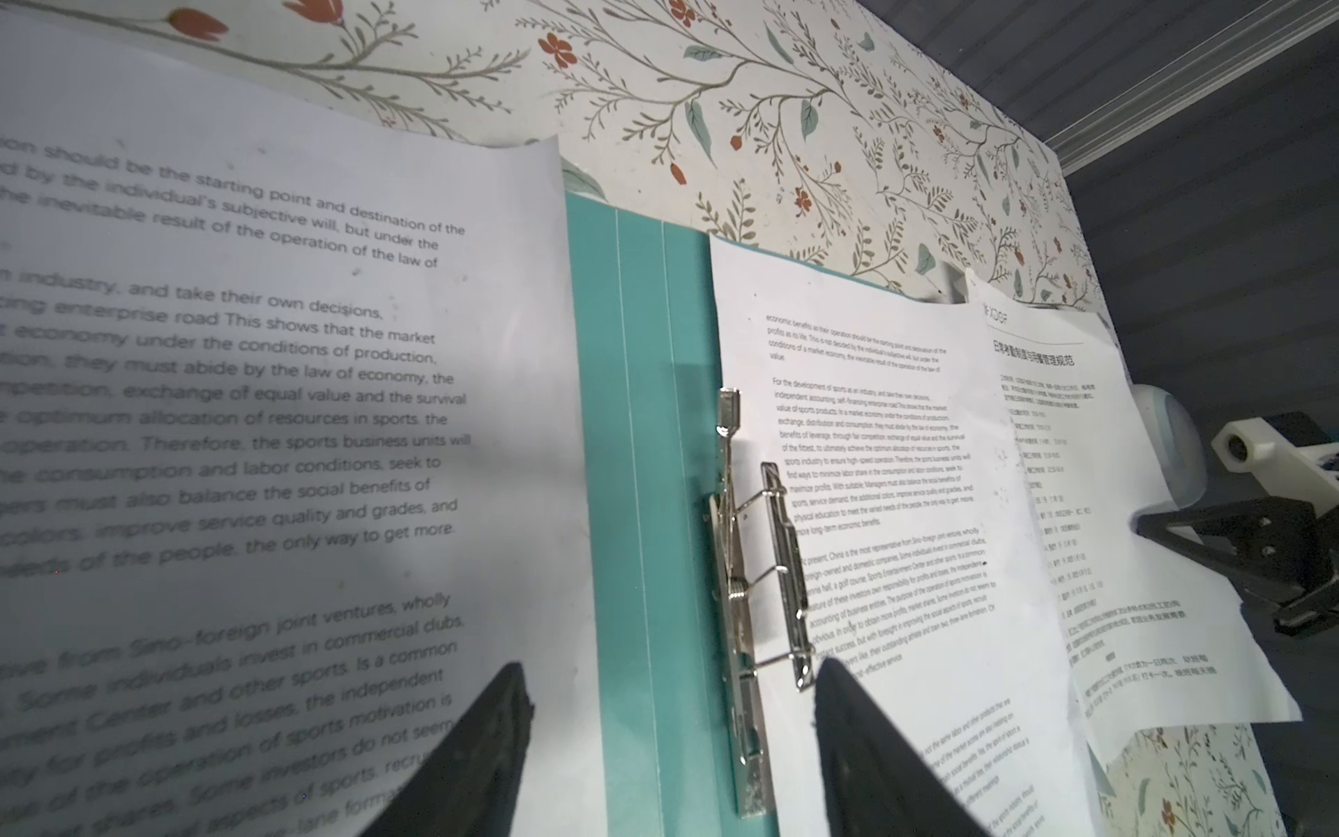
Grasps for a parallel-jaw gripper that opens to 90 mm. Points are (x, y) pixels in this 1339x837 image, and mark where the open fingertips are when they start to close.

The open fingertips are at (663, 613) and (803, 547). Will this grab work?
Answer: Yes

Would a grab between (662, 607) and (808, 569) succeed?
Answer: Yes

